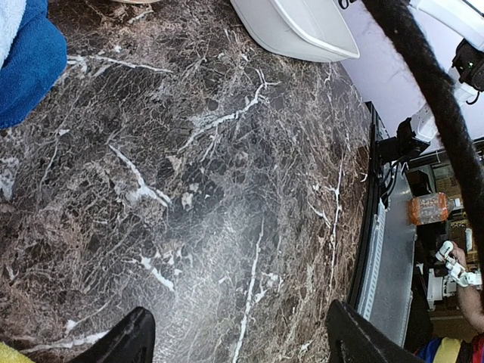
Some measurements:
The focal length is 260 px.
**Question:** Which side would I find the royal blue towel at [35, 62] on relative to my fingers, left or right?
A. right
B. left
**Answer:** B.

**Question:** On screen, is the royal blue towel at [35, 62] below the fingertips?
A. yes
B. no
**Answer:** B.

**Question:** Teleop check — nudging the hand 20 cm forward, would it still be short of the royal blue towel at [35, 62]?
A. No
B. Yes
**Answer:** A.

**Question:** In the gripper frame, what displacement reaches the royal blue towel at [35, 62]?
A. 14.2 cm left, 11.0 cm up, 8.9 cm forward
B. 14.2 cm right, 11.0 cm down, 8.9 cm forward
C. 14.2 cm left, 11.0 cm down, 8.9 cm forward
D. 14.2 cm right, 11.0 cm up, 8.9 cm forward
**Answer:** A.

